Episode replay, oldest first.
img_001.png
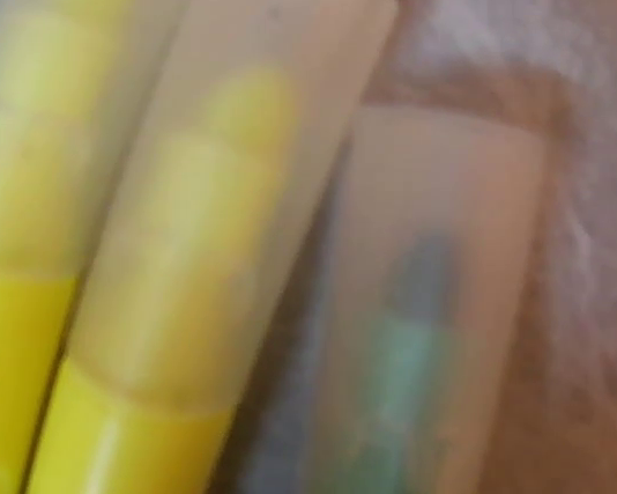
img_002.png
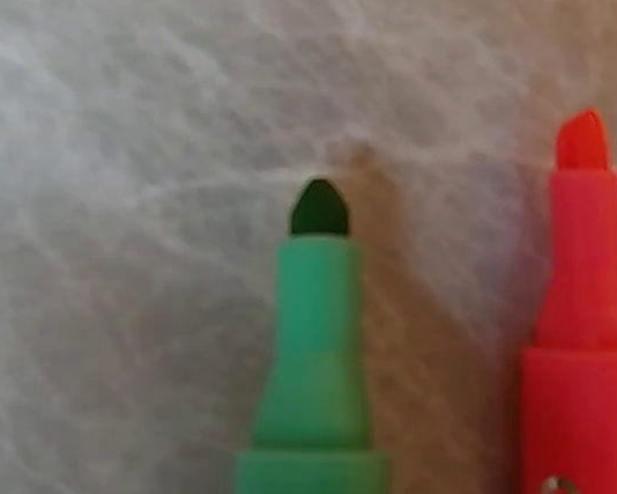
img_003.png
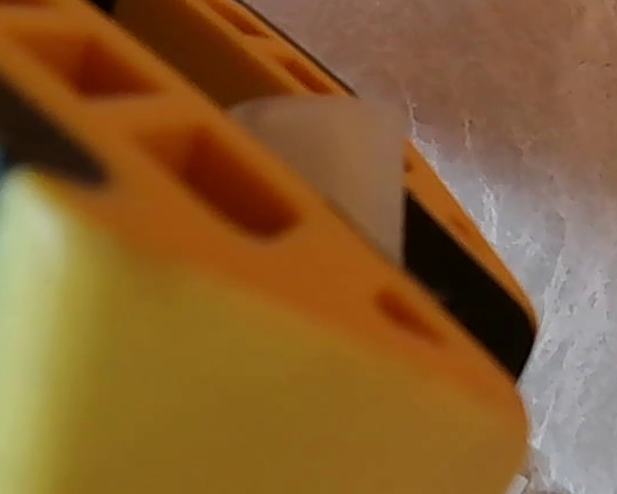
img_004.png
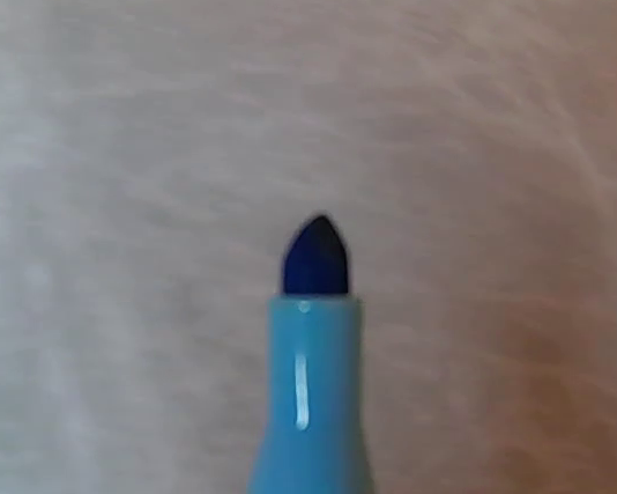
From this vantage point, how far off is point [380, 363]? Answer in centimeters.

13.1 centimetres.

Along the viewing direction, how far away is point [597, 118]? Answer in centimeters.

14.3 centimetres.

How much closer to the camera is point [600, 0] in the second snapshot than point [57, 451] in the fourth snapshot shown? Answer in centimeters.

3.3 centimetres.

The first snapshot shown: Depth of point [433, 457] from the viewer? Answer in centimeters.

6.0 centimetres.

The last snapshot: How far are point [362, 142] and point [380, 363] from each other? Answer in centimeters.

4.0 centimetres.

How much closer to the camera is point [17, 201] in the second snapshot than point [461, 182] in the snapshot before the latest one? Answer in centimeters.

17.2 centimetres.

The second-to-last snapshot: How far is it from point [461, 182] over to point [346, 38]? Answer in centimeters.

8.3 centimetres.

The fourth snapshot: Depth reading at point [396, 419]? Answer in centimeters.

12.9 centimetres.

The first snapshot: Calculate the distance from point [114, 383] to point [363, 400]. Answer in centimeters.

1.9 centimetres.

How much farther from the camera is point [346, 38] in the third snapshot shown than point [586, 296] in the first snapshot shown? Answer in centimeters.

22.8 centimetres.

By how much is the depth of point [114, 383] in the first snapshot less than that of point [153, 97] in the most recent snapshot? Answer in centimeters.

8.3 centimetres.

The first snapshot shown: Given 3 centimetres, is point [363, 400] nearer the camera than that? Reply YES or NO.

NO.

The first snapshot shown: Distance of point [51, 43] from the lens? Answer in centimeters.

5.8 centimetres.

